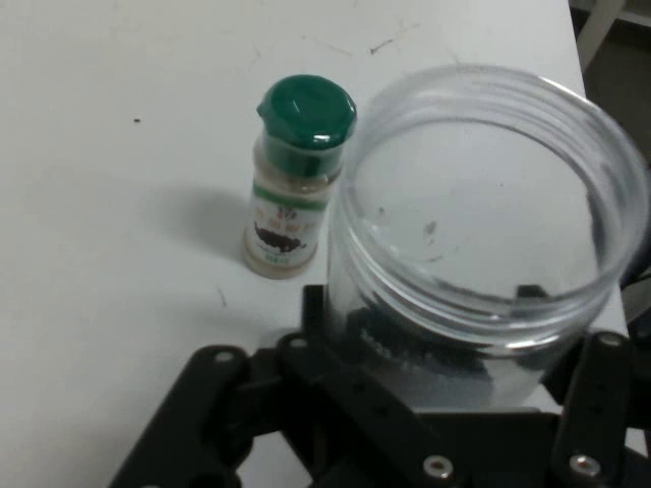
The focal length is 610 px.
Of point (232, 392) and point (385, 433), point (385, 433) is higher.
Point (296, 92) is 4 inches above the table.
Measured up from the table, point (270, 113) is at 4 inches.
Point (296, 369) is 6 inches above the table.
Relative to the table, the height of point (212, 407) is 6 inches.
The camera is 11 inches above the table.
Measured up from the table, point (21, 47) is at 0 inches.
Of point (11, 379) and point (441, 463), point (11, 379) is lower.
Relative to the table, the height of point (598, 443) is 7 inches.
